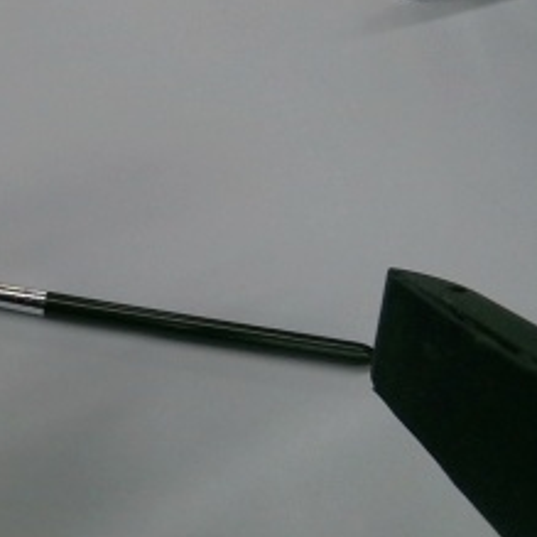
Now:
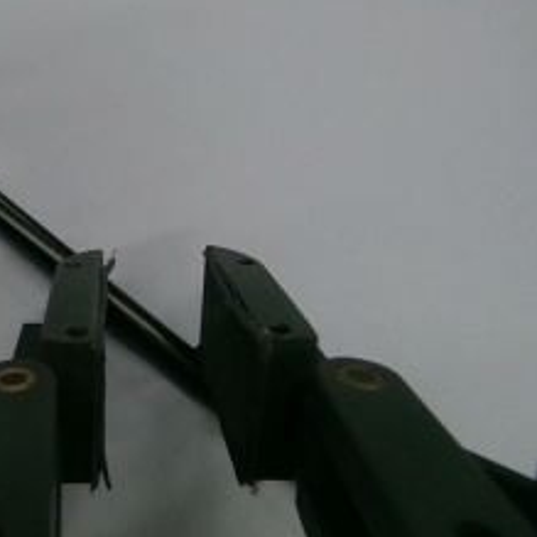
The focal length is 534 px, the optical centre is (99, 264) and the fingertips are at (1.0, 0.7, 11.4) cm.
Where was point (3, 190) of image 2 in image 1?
[76, 294]
